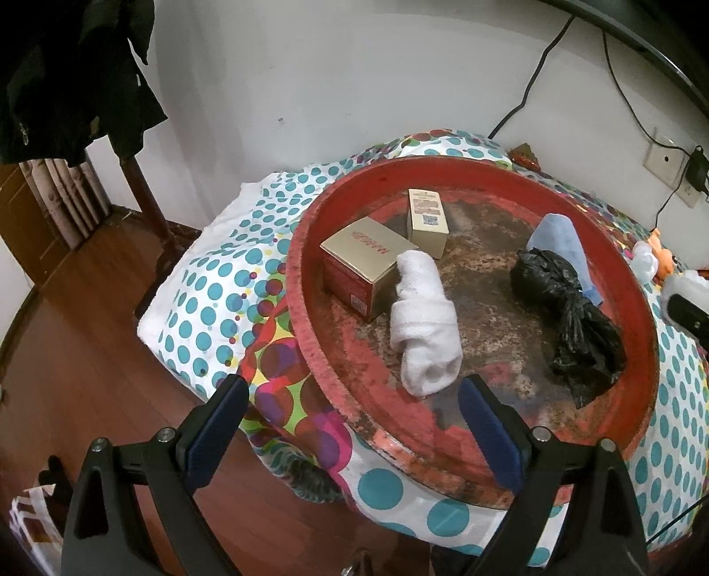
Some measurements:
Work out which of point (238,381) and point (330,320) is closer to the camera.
point (238,381)
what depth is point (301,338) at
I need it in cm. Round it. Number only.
13
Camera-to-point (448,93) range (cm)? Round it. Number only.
34
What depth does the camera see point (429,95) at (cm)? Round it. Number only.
36
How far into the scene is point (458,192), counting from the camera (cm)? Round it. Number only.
28
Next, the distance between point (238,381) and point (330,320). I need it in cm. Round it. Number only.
9
